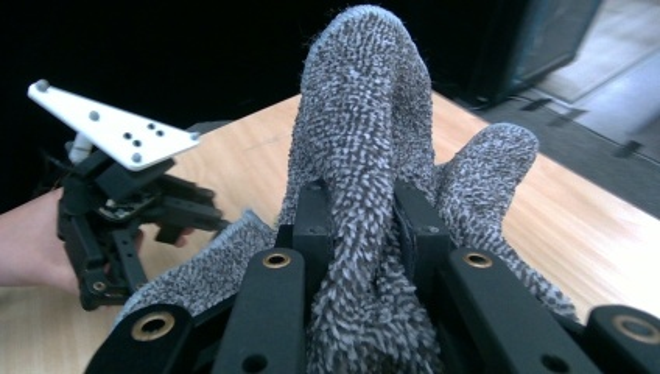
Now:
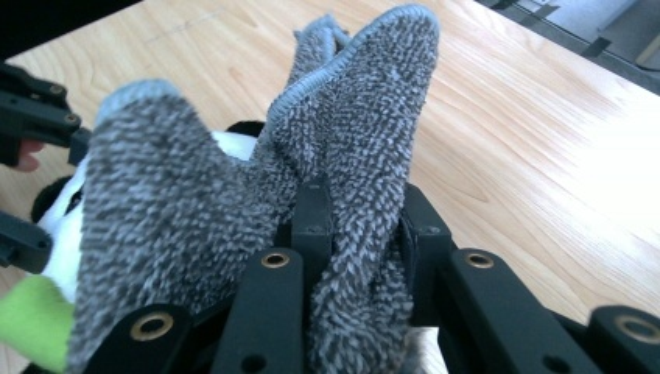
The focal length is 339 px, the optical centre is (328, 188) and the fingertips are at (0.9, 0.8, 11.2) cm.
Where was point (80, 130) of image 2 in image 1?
[221, 220]
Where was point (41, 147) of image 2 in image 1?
[192, 232]
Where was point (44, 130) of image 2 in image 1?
[201, 221]
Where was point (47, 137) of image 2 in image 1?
[201, 226]
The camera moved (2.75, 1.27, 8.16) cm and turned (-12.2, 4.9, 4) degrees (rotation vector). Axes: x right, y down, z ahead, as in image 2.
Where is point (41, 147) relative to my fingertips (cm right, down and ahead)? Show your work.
Same point in image 1: (192, 232)
Lens distortion: small
With the camera's turn undone = (192, 232) rotated by (12.2, -4.9, -4) degrees = (159, 171)
Shift in x = 159 − 41 = 118 px
Pixels from centre = 159 − 328 = -169 px
Depth = (focal length × move right − pixels from centre × move ahead) ÷ shift = (339 × 2.75 − (-169) × 8.16) ÷ 118 = (932.25 − (-1379.04)) ÷ 118 = 2311.29 ÷ 118 = 19.6 cm
Right of the camera ≈ -16.8 cm
Down from the camera ≈ -2.4 cm
Offset = (right, down, depth) − fingertips = (-16.8, -2.4, 19.6) − (0.9, 0.8, 11.2) = (-17.7, -3.2, 8.4) cm
Between the fingers? no
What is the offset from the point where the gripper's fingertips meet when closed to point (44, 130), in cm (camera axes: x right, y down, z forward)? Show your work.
Same point in image 1: (201, 221)
Lens distortion: small
With the camera's turn undone = (201, 221) rotated by (12.2, -4.9, -4) degrees = (167, 159)
Shift in x = 167 − 44 = 123 px
Pixels from centre = 167 − 328 = -161 px
Depth = (focal length × move right − pixels from centre × move ahead) ÷ shift = (339 × 2.75 − (-161) × 8.16) ÷ 123 = (932.25 − (-1313.76)) ÷ 123 = 2246.01 ÷ 123 = 18.3 cm
Right of the camera ≈ -15.5 cm
Down from the camera ≈ -3.1 cm
Offset = (right, down, depth) − fingertips = (-15.5, -3.1, 18.3) − (0.9, 0.8, 11.2) = (-16.4, -3.9, 7.1) cm
Between the fingers? no
